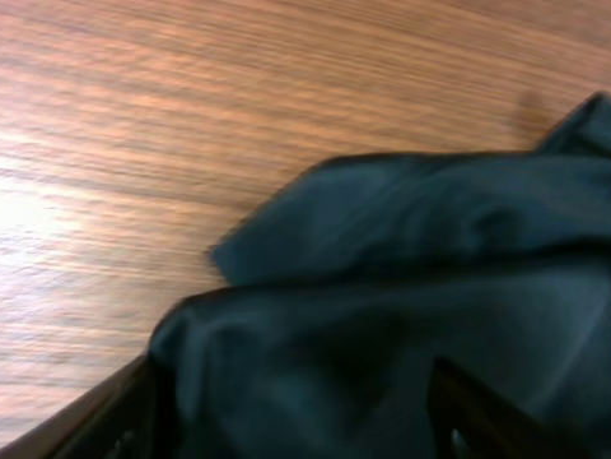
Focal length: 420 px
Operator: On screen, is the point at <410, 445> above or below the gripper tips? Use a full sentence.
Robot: In the camera image, the point at <410, 445> is below the gripper tips.
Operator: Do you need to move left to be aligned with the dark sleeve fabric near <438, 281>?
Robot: No.
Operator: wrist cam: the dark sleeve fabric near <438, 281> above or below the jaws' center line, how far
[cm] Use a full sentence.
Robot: On the wrist cam picture, the dark sleeve fabric near <438, 281> is away from where the fingers aim, vertically, by 1.0cm up.
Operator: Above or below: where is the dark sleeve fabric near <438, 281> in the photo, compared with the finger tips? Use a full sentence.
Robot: The dark sleeve fabric near <438, 281> appears above the finger tips in the photo.
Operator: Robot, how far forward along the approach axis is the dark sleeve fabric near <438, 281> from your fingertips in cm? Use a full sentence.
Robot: To be level with the dark sleeve fabric near <438, 281>, the gripper must still advance 2.6cm.
